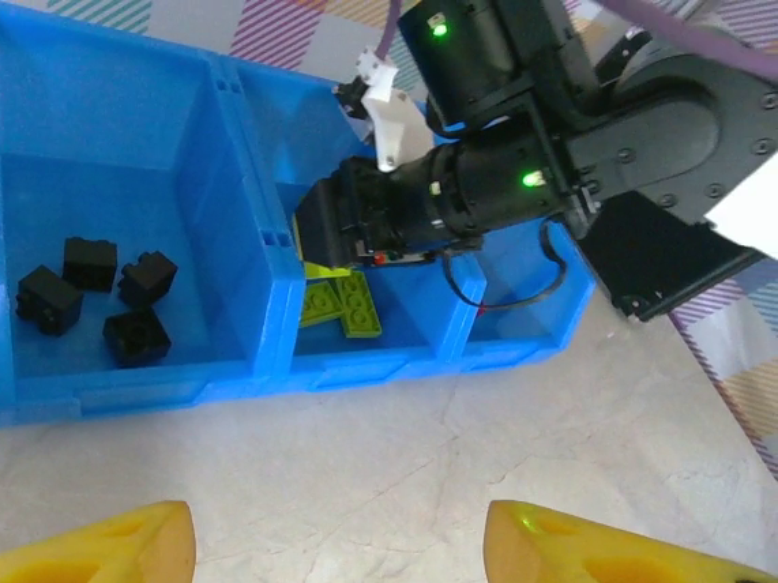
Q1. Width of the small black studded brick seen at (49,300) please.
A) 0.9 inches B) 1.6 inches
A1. B

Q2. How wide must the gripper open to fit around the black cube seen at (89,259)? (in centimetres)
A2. 3.2 centimetres

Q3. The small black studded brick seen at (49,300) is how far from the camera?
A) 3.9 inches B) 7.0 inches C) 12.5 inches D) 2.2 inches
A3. C

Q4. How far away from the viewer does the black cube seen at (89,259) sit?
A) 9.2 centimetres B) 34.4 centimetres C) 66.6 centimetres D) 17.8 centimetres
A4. B

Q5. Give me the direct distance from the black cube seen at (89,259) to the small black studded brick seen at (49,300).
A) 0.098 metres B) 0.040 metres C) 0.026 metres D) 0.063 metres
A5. B

